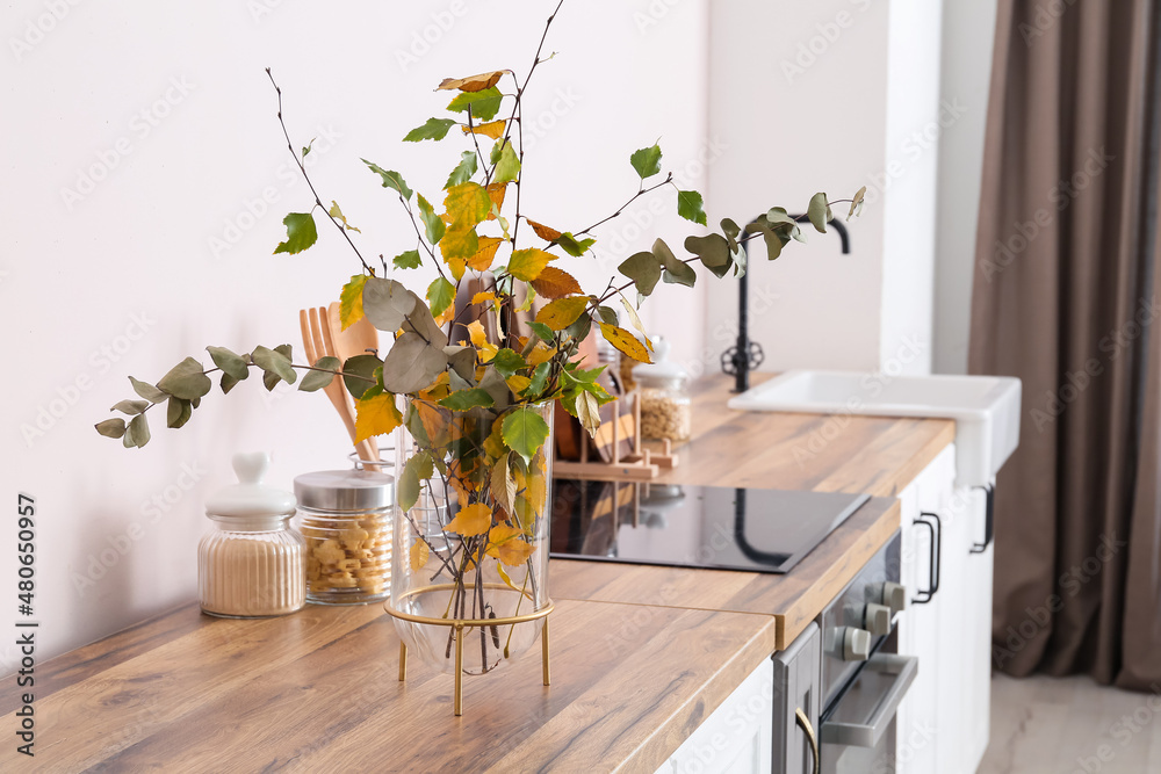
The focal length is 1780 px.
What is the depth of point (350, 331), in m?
1.892
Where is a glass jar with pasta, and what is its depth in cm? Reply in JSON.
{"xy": [346, 534], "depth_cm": 172.5}
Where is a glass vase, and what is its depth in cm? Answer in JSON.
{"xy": [471, 534], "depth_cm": 142.7}
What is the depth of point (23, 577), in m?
1.564
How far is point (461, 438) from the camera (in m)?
1.425
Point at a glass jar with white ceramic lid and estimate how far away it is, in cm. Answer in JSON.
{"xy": [251, 549], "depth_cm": 165.3}
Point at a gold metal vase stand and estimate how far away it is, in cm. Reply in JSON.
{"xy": [464, 630], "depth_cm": 147.2}
